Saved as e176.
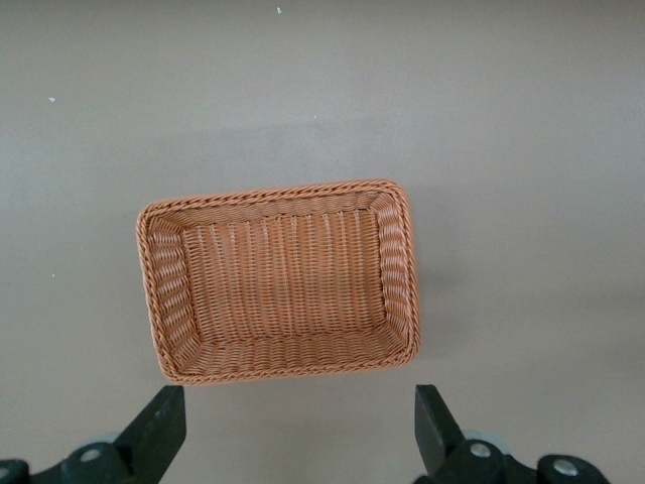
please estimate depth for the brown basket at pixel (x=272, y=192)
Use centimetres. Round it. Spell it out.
forty-eight centimetres
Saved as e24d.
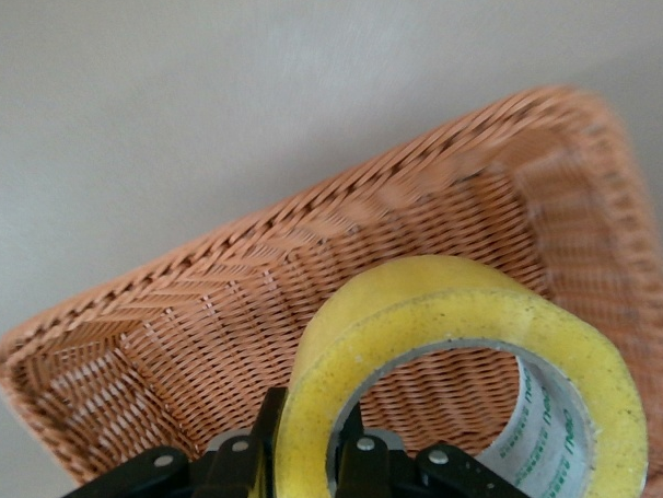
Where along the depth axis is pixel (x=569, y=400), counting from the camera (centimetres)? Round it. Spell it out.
twelve centimetres
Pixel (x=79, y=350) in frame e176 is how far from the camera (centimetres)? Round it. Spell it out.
fifty-seven centimetres
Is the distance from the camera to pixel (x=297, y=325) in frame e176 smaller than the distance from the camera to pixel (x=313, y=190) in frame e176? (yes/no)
no
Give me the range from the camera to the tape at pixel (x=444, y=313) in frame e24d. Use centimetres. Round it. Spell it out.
eleven centimetres
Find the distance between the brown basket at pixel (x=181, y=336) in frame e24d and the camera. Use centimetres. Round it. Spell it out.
twenty-eight centimetres
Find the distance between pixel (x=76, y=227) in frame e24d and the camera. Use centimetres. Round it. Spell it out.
twenty-seven centimetres
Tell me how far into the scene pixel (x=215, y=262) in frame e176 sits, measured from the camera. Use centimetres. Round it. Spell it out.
fifty-five centimetres
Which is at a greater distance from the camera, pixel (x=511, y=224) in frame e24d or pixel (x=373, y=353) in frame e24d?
pixel (x=511, y=224) in frame e24d
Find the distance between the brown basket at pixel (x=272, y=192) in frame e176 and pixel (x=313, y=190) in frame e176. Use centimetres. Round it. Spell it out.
five centimetres
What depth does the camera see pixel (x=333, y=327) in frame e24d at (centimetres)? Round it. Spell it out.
thirteen centimetres
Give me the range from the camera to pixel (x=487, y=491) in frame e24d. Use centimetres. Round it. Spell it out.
nine centimetres
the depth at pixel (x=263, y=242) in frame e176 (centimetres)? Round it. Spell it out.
fifty-five centimetres
